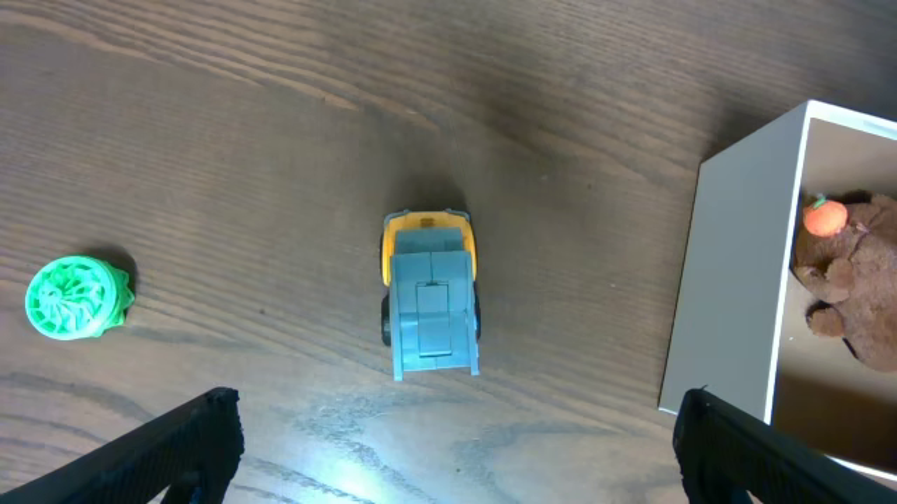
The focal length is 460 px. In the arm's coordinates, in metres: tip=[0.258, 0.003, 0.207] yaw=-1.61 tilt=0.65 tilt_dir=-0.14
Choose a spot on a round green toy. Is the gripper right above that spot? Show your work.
Round green toy: at (79, 296)
Where the gripper would land: (426, 369)
Offset right in the picture ≈ -0.214 m
Offset up in the picture ≈ 0.041 m
Picture right, in the arm's axes = (cos(yaw), sin(yaw)) = (cos(-1.61), sin(-1.61)) = (-0.039, -0.999)
Picture up, in the arm's axes = (-sin(yaw), cos(yaw)) = (0.999, -0.039)
Move = offset right × picture right + offset up × picture up = -0.214 × (-0.039, -0.999) + 0.041 × (0.999, -0.039) = (0.049, 0.212) m
Goal = tip + move = (0.258, 0.003) + (0.049, 0.212) = (0.307, 0.215) m
Length of the move = √(0.049² + 0.212²) = 0.218 m
Lined up (within 0.02 m)? 0.218 ≥ 0.02, so no
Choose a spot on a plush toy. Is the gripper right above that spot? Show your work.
Plush toy: at (845, 247)
Where the gripper would land: (426, 369)
Offset right in the picture ≈ 0.259 m
Offset up in the picture ≈ 0.075 m
Picture right, in the arm's axes = (cos(yaw), sin(yaw)) = (cos(-1.61), sin(-1.61)) = (-0.039, -0.999)
Picture up, in the arm's axes = (-sin(yaw), cos(yaw)) = (0.999, -0.039)
Move = offset right × picture right + offset up × picture up = 0.259 × (-0.039, -0.999) + 0.075 × (0.999, -0.039) = (0.065, -0.262) m
Goal = tip + move = (0.258, 0.003) + (0.065, -0.262) = (0.323, -0.259) m
Length of the move = √(0.065² + (-0.262)²) = 0.270 m
Lined up (within 0.02 m)? 0.270 ≥ 0.02, so no
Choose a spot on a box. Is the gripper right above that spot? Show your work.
Box: at (786, 373)
Where the gripper would land: (426, 369)
Offset right in the picture ≈ 0.258 m
Offset up in the picture ≈ -0.005 m
Picture right, in the arm's axes = (cos(yaw), sin(yaw)) = (cos(-1.61), sin(-1.61)) = (-0.039, -0.999)
Picture up, in the arm's axes = (-sin(yaw), cos(yaw)) = (0.999, -0.039)
Move = offset right × picture right + offset up × picture up = 0.258 × (-0.039, -0.999) + (-0.005) × (0.999, -0.039) = (-0.015, -0.258) m
Goal = tip + move = (0.258, 0.003) + (-0.015, -0.258) = (0.243, -0.255) m
Length of the move = √((-0.015)² + (-0.258)²) = 0.258 m
Lined up (within 0.02 m)? 0.258 ≥ 0.02, so no
